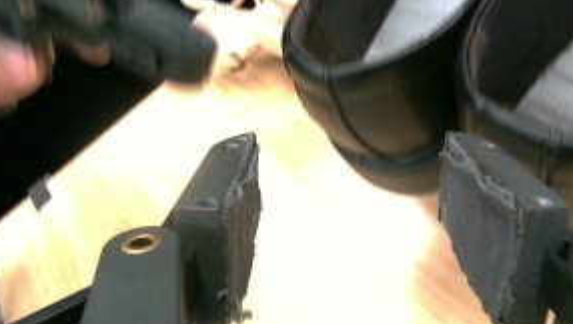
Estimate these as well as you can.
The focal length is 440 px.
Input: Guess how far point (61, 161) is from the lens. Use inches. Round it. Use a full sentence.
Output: The estimated depth of point (61, 161) from the camera is 23 in.
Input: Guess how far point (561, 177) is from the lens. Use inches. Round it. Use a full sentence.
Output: The estimated depth of point (561, 177) from the camera is 4 in.
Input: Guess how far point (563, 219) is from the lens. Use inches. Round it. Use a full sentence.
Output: The estimated depth of point (563, 219) from the camera is 3 in.
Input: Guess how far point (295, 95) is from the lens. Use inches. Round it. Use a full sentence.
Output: The estimated depth of point (295, 95) from the camera is 17 in.
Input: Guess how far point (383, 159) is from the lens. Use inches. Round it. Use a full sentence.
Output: The estimated depth of point (383, 159) from the camera is 7 in.
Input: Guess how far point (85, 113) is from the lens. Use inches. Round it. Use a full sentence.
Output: The estimated depth of point (85, 113) from the camera is 23 in.
